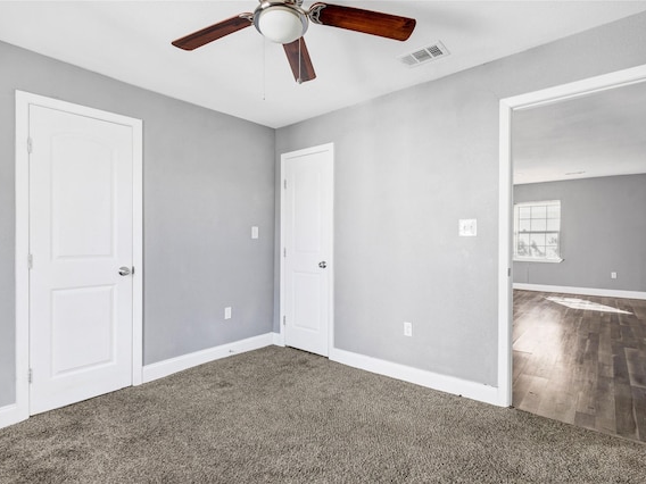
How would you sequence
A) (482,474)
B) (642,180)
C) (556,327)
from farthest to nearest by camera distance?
(642,180) → (556,327) → (482,474)

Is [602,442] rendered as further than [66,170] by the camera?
No

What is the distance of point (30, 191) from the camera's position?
8.33 ft

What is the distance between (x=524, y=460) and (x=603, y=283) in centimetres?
742

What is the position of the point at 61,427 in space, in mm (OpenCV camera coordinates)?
(-1670, 1191, 2396)

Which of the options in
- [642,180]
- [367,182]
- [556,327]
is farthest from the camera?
[642,180]

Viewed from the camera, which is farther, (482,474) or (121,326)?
(121,326)

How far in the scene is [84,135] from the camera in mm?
2796

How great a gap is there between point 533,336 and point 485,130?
2983 millimetres

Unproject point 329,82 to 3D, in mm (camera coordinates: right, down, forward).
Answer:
(53, -1311, 3035)

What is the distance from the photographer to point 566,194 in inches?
315

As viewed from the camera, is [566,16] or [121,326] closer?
[566,16]

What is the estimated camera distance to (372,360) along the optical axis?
3384 mm

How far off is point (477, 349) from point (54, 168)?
3332 millimetres

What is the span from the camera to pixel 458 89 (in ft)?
9.35

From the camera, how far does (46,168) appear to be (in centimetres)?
261

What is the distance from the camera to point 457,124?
286cm

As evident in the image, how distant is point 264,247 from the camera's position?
13.8ft

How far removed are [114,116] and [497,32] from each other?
2847mm

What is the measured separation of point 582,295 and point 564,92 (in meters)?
6.94

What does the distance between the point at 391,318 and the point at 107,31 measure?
2945 millimetres

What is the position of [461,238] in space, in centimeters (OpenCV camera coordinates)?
(107, -3, 285)

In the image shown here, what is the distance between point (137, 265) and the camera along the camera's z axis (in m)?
3.11
